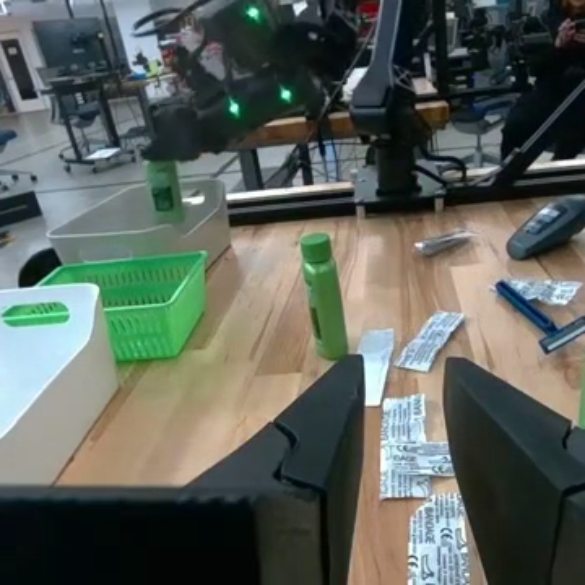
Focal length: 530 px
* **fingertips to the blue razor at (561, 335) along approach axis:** 26.2 centimetres
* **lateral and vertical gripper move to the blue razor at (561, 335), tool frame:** right 14.1 centimetres and down 10.5 centimetres
